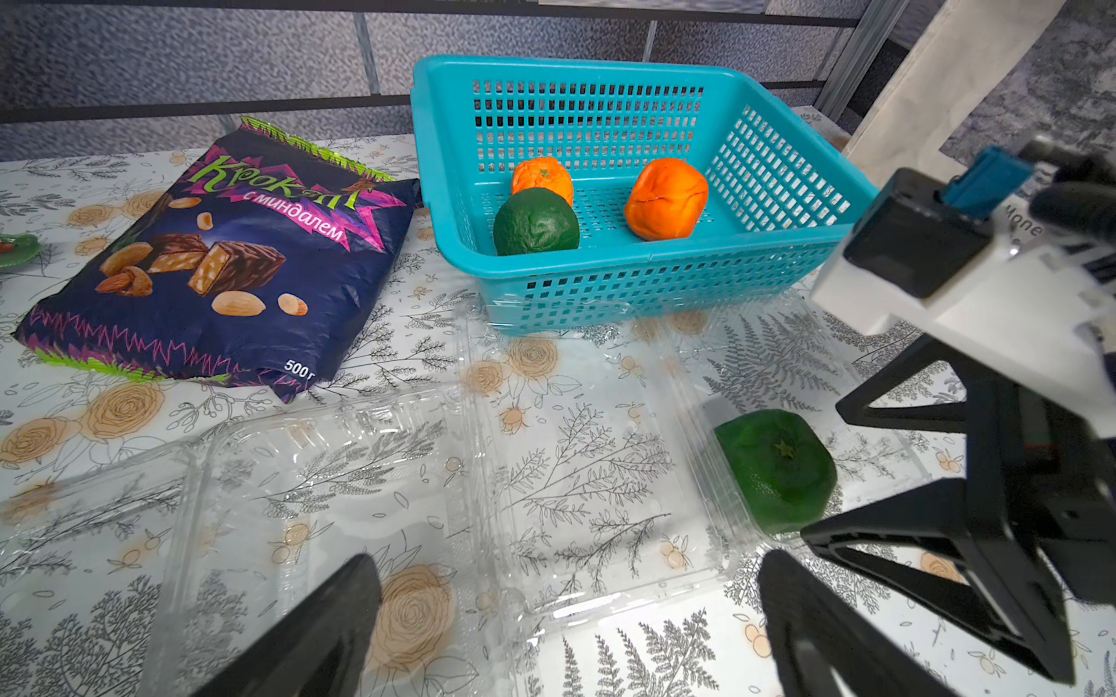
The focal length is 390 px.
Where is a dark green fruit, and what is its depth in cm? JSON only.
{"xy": [536, 221], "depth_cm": 29.4}
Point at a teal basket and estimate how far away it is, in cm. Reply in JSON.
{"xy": [602, 114], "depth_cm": 40.1}
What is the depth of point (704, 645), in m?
0.216
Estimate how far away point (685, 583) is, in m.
0.232
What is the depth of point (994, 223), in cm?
11.9
